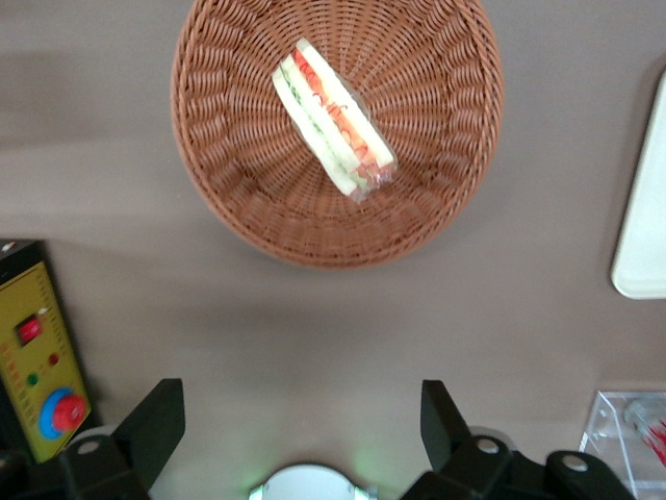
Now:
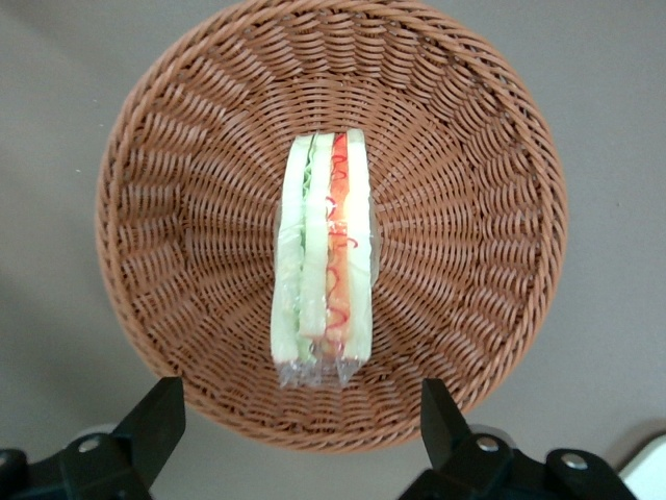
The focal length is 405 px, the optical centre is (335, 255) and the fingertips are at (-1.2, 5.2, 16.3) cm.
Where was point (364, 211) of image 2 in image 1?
[338, 84]
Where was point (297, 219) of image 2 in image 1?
[306, 119]
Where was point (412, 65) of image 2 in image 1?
out of view
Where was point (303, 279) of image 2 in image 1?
[331, 146]
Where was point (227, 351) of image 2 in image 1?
[332, 229]
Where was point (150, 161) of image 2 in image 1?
[211, 156]
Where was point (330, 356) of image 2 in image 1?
[371, 172]
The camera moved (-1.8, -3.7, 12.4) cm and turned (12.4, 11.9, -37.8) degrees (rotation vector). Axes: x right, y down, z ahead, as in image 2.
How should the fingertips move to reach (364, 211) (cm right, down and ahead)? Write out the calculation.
Same point in image 1: (338, 84)
Lens distortion: small
With the camera's turn undone = (338, 84) rotated by (-12.4, -11.9, 37.8) degrees = (332, 184)
Shift in x = 332 - 364 = -32 px
Pixels from centre = 332 - 335 = -3 px
Depth = (focal length * move right - pixels from centre * move ahead) / shift = (405 * (-1.8) - (-3) * 12.4) / (-32) = (-729 - (-37.2)) / (-32) = -691.8 / (-32) = 21.6 cm
Right of the camera = (x - centre x) * depth / focal length = (364 - 335) * 21.6 / 405 = 1.5 cm
Down from the camera = (y - centre y) * depth / focal length = (211 - 255) * 21.6 / 405 = -2.3 cm
From the fingertips = (right, down, depth) - fingertips = (1.5, -2.3, 21.6) - (-1.2, 5.2, 16.3) = (2.7, -7.5, 5.3) cm
Between the fingers? no
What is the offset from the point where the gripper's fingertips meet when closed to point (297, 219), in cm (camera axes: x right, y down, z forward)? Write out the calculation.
Same point in image 1: (306, 119)
Lens distortion: small
With the camera's turn undone = (306, 119) rotated by (-12.4, -11.9, 37.8) degrees = (289, 188)
Shift in y = 188 - 219 = -31 px
Pixels from centre = 188 - 255 = -67 px
Depth = (focal length * move down - pixels from centre * move ahead) / shift = (405 * (-3.7) - (-67) * 12.4) / (-31) = (-1498.5 - (-830.8)) / (-31) = -667.7 / (-31) = 21.5 cm
Right of the camera = (x - centre x) * depth / focal length = (297 - 335) * 21.5 / 405 = -2.0 cm
Down from the camera = (y - centre y) * depth / focal length = (219 - 255) * 21.5 / 405 = -1.9 cm
From the fingertips = (right, down, depth) - fingertips = (-2.0, -1.9, 21.5) - (-1.2, 5.2, 16.3) = (-0.8, -7.1, 5.2) cm
Between the fingers? no
